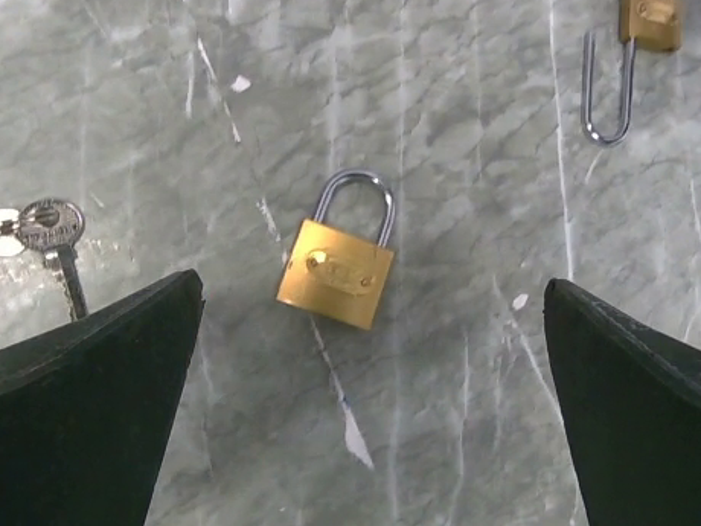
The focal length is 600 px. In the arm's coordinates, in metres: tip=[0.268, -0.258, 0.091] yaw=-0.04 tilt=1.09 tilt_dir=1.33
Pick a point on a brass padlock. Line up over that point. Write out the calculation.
Brass padlock: at (337, 272)
Going straight down, the gripper lands at: (310, 298)
Error right in the image ≈ 0.009 m
Error up in the image ≈ 0.009 m
Image right, in the arm's axes = (cos(yaw), sin(yaw)) = (cos(-0.04), sin(-0.04)) = (0.999, -0.040)
Image up, in the arm's axes = (-sin(yaw), cos(yaw)) = (0.040, 0.999)
Move = error right * image right + error up * image up = 0.009 * (0.999, -0.040) + 0.009 * (0.040, 0.999) = (0.009, 0.009) m
Goal = tip + move = (0.268, -0.258) + (0.009, 0.009) = (0.277, -0.249) m
Length of the move = sqrt(0.009^2 + 0.009^2) = 0.013 m
Lined up before the move (within 0.02 m)? 0.013 < 0.02, so yes
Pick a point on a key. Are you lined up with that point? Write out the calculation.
Key: at (49, 223)
Going straight down, the gripper lands at: (310, 298)
Error right in the image ≈ -0.087 m
Error up in the image ≈ 0.024 m
Image right, in the arm's axes = (cos(yaw), sin(yaw)) = (cos(-0.04), sin(-0.04)) = (0.999, -0.040)
Image up, in the arm's axes = (-sin(yaw), cos(yaw)) = (0.040, 0.999)
Move = error right * image right + error up * image up = -0.087 * (0.999, -0.040) + 0.024 * (0.040, 0.999) = (-0.086, 0.027) m
Goal = tip + move = (0.268, -0.258) + (-0.086, 0.027) = (0.182, -0.231) m
Length of the move = sqrt((-0.086)^2 + 0.027^2) = 0.090 m
Lined up (within 0.02 m)? 0.090 >= 0.02, so no
